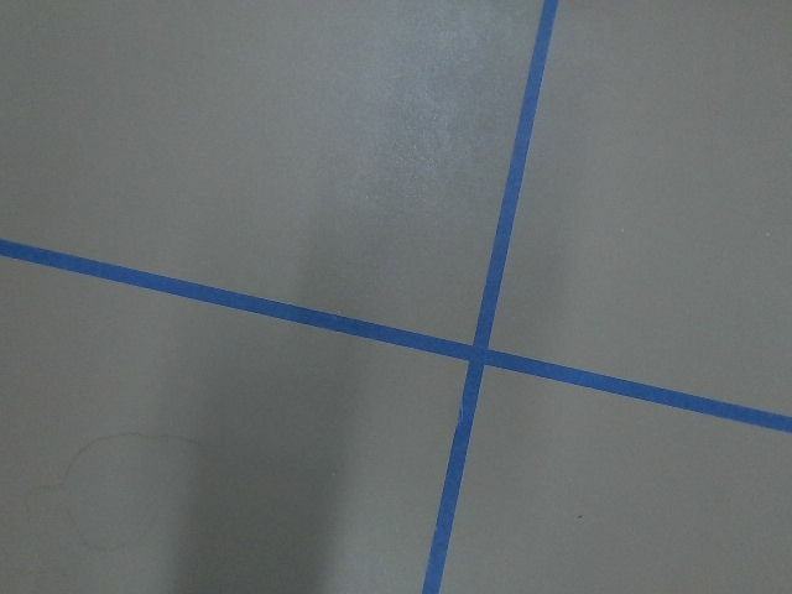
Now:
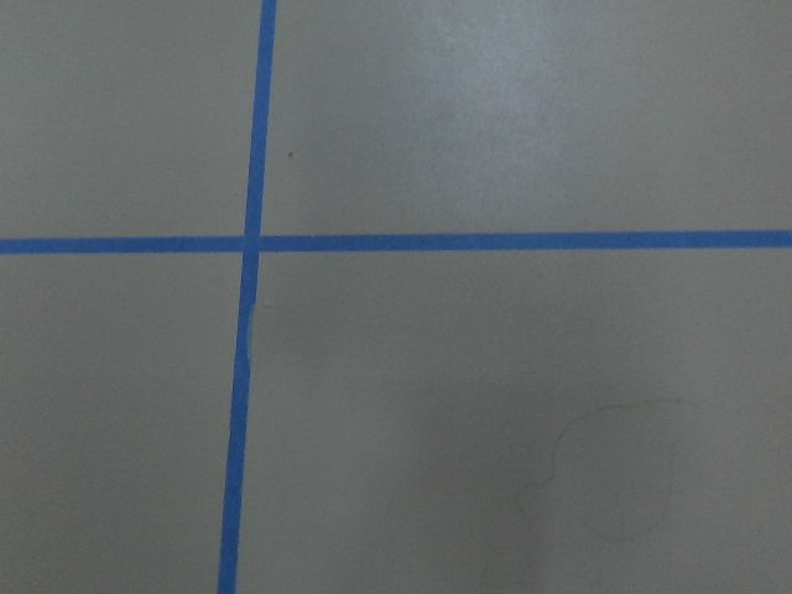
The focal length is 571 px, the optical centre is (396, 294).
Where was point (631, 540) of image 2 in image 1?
[110, 552]
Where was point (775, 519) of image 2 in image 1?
[233, 557]
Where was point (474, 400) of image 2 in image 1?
[14, 406]
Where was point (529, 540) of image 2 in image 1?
[23, 535]
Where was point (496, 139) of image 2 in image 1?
[108, 180]
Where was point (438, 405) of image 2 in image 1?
out of view
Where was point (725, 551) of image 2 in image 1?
[184, 575]
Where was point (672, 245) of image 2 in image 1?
[226, 310]
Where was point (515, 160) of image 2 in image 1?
[118, 203]
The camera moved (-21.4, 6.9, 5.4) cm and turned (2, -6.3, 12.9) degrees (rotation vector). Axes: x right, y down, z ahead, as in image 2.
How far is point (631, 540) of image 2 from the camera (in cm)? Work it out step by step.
Same point in image 1: (110, 552)
Lens distortion: small
Without the rotation = (110, 552) rotated by (-2, 6.3, -12.9) degrees = (244, 614)
Parallax in x = 244 - 631 = -387 px
Pixels from centre = 244 - 396 = -152 px
Depth = (focal length * move right - pixels from centre * move ahead) / parallax = (571 * (-21.4) - (-152) * 5.4) / (-387) = (-12219.4 - (-820.8)) / (-387) = -11398.6 / (-387) = 29.5 cm
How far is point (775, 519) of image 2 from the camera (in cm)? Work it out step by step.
Same point in image 1: (233, 557)
Lens distortion: small
Without the rotation = (233, 557) rotated by (-2, 6.3, -12.9) degrees = (361, 599)
Parallax in x = 361 - 775 = -414 px
Pixels from centre = 361 - 396 = -35 px
Depth = (focal length * move right - pixels from centre * move ahead) / parallax = (571 * (-21.4) - (-35) * 5.4) / (-414) = (-12219.4 - (-189)) / (-414) = -12030.4 / (-414) = 29.1 cm
